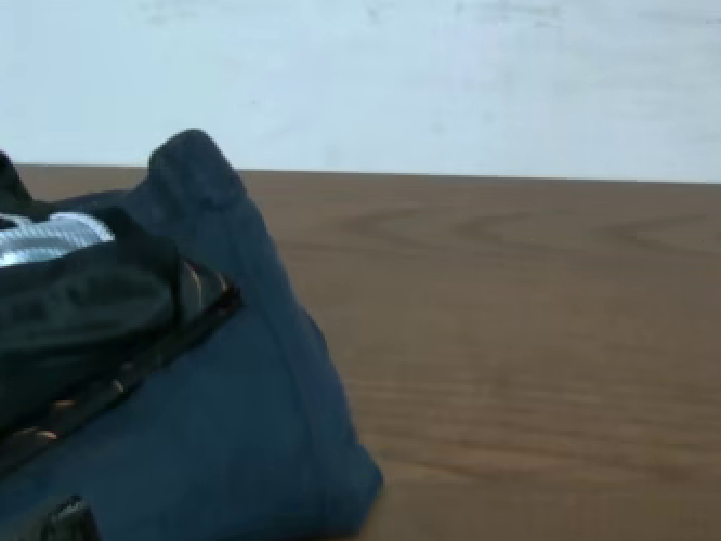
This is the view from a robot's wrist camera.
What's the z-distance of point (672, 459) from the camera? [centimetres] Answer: 32.3 cm, roughly.
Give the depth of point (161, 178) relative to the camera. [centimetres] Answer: Around 38.9 cm.
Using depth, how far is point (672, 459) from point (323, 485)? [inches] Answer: That's roughly 6.8 in.
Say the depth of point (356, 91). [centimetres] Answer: About 57.8 cm from the camera.
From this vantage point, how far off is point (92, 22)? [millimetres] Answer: Looks like 572 mm.
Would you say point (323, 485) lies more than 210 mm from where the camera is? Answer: Yep.
